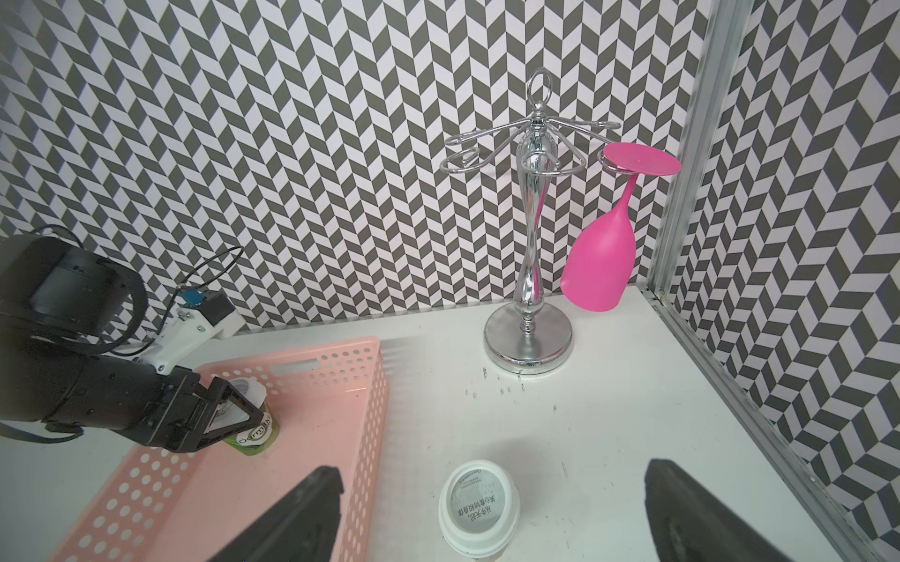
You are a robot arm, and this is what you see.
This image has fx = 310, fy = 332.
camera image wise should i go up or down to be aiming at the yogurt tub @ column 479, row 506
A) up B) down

B

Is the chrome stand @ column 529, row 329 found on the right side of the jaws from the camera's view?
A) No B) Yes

B

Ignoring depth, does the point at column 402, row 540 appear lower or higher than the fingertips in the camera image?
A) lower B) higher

A

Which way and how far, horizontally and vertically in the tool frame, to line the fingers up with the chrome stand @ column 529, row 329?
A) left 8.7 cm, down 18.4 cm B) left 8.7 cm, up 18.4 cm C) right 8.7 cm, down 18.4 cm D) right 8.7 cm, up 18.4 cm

C

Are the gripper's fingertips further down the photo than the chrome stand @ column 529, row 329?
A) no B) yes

B

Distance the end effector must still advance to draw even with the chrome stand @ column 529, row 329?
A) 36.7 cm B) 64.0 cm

A

